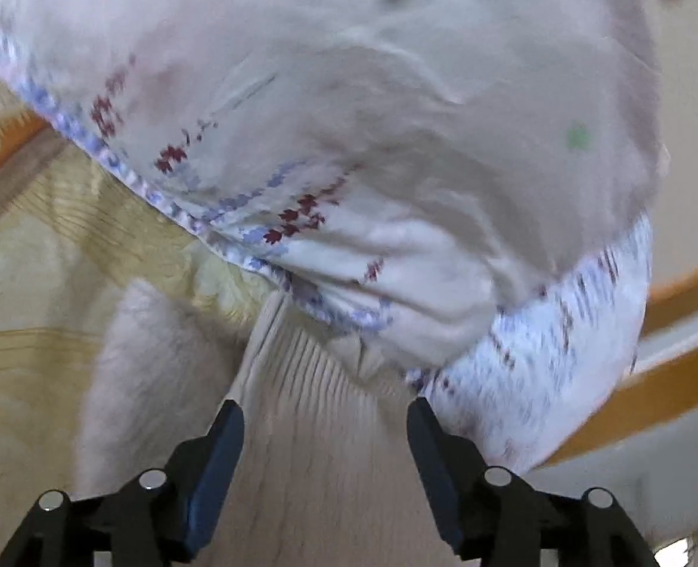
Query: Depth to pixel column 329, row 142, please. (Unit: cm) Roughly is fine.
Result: Somewhere near 15 centimetres.
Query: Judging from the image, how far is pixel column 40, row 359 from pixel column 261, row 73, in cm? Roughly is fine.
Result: Straight line: 13 centimetres.
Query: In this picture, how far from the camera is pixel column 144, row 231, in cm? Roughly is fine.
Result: Depth: 16 centimetres.
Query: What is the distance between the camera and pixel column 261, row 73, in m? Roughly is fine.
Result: Roughly 0.12 metres.
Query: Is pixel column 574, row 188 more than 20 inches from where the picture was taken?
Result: Nope.
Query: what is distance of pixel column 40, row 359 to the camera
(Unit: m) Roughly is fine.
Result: Estimated at 0.09 metres.
